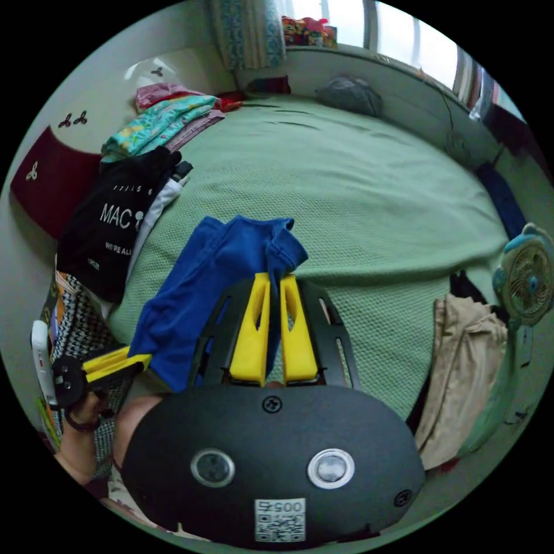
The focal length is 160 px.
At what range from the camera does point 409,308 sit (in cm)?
22.6

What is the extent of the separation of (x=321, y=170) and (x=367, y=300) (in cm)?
32.9

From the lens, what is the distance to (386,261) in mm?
262

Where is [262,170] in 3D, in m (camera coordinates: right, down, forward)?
(-0.036, -0.265, 0.361)

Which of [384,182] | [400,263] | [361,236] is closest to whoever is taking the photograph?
[400,263]

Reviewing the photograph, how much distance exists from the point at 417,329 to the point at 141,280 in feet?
1.807

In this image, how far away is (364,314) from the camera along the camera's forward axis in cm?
23.4

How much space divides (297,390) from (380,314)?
0.245 m

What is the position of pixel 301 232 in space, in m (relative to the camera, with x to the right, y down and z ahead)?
(0.045, -0.083, 0.297)

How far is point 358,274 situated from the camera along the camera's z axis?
243 millimetres

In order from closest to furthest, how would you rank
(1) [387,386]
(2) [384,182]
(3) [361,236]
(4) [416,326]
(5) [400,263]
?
(1) [387,386], (4) [416,326], (5) [400,263], (3) [361,236], (2) [384,182]

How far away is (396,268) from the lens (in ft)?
0.774

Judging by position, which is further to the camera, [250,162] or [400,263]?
[250,162]

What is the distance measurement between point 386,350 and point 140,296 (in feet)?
1.566

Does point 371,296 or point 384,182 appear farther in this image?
point 384,182

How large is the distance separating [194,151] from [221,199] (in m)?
0.378

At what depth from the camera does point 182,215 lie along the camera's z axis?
12.66 inches

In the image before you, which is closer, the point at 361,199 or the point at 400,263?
the point at 400,263

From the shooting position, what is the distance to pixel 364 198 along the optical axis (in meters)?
0.315

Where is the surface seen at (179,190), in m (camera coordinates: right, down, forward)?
(-0.239, -0.214, 0.330)

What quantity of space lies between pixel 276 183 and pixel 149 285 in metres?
0.355

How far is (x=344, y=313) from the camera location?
241mm

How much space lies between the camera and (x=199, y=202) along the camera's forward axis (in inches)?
12.97
